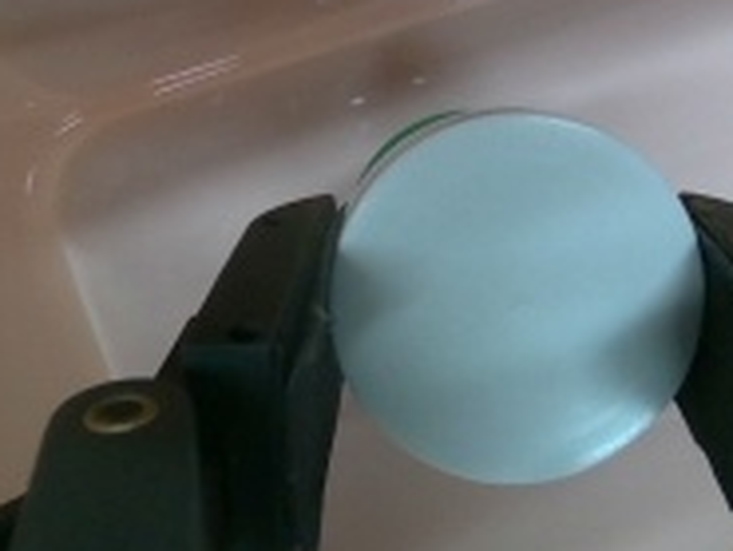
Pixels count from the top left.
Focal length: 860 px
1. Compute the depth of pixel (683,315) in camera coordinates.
The depth of pixel (683,315) is 3.5in.
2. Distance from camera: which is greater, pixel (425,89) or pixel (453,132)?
Of pixel (425,89) and pixel (453,132), the more remote from the camera is pixel (425,89).
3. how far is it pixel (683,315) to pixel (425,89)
Measured in 3D, the distance from pixel (683,315) to pixel (425,89) is 3.4in.
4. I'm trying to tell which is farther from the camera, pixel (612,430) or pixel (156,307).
Between pixel (612,430) and pixel (156,307), the object deeper in the scene is pixel (156,307).
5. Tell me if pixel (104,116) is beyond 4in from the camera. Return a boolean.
True
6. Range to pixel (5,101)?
In this image, the depth of pixel (5,101) is roughly 6.3in.
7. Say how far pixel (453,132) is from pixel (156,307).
Between pixel (453,132) and pixel (156,307), the distance is 3.9in.
